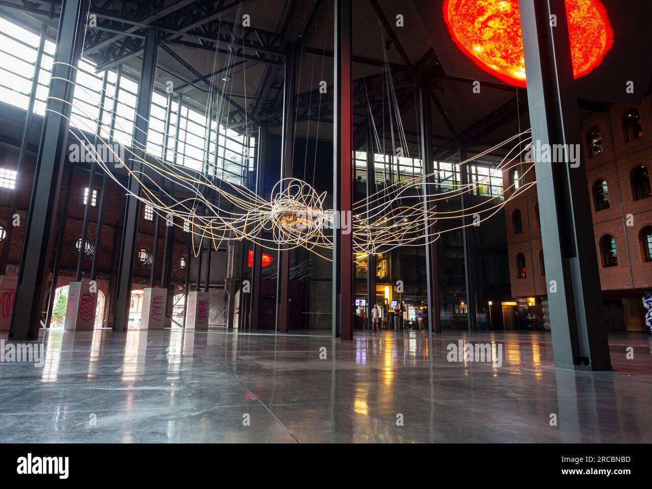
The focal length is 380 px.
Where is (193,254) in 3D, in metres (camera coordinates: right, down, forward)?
(-8.20, 0.61, 23.17)

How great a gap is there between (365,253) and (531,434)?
20631 mm

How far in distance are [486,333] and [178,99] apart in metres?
20.8

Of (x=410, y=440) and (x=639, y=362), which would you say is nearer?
(x=410, y=440)

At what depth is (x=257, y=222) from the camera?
2260 centimetres

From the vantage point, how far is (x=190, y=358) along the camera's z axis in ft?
14.1

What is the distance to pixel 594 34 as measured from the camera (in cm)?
785

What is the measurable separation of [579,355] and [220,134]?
22.4m

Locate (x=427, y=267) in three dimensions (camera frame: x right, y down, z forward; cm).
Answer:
(463, 106, 1719)

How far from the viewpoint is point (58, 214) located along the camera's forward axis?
60.4 feet

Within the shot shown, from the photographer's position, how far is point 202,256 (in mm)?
23685

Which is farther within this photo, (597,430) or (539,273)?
(539,273)

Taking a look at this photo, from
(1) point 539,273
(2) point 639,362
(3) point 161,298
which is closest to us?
(2) point 639,362

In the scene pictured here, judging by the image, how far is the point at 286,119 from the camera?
51.7 feet

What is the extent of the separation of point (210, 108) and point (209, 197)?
497 cm

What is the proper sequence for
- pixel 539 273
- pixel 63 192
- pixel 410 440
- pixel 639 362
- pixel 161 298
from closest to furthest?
pixel 410 440, pixel 639 362, pixel 161 298, pixel 63 192, pixel 539 273

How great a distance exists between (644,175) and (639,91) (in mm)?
12303

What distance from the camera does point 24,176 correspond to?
674 inches

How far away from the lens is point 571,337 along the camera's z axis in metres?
3.91

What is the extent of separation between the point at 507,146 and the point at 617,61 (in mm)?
19027

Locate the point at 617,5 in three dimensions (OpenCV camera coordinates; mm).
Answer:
(6220, -5093, 8086)

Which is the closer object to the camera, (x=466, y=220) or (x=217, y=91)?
(x=217, y=91)

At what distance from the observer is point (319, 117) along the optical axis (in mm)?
21810
